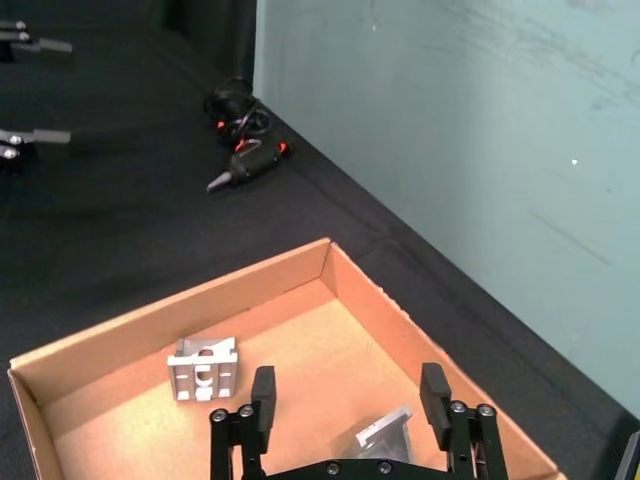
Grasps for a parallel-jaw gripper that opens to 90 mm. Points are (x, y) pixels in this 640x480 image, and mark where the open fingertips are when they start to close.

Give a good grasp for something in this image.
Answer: [[125, 393], [271, 379]]

